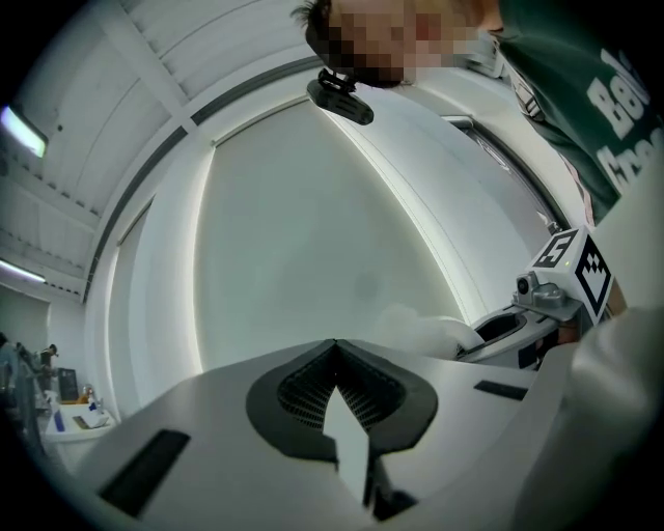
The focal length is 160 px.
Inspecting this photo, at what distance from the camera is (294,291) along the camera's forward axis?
1.234 feet

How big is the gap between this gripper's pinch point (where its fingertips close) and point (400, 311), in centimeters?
25.0

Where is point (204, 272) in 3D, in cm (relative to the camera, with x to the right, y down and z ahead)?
(-45.7, 2.3, 47.1)

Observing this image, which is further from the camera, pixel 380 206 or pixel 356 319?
pixel 380 206

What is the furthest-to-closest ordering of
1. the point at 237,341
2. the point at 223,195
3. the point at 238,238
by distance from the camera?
the point at 223,195
the point at 238,238
the point at 237,341

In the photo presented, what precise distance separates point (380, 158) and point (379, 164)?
2.1 centimetres

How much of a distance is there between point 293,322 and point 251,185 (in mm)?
555

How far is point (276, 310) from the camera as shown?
37.2cm

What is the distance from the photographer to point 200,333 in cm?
40.5

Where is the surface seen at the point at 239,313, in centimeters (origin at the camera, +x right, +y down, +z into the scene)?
(-26.2, 13.5, 39.3)

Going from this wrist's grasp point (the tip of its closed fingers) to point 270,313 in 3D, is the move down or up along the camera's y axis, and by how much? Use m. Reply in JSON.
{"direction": "down", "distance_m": 0.068}

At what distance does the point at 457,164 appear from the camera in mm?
239

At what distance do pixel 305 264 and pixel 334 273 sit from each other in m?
0.079

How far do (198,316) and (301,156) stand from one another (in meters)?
0.708

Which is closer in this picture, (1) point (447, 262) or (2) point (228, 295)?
(1) point (447, 262)

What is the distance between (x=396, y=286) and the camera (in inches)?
13.00

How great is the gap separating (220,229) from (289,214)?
30.3cm

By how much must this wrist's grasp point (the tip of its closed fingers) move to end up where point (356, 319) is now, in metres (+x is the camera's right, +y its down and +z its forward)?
(0.044, 0.064, 0.217)

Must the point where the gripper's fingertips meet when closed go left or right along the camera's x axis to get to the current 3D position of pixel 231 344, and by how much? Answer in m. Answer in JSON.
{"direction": "left", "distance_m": 0.291}

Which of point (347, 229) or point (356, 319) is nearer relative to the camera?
point (356, 319)

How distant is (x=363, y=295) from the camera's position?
34.0 centimetres

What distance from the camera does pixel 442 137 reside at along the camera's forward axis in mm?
238

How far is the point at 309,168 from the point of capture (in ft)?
1.662

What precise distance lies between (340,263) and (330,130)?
2.100 feet

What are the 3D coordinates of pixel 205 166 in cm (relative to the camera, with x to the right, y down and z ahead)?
(-80.2, -63.4, 73.3)

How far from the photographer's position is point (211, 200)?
60.1cm

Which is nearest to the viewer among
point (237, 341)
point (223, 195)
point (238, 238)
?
point (237, 341)
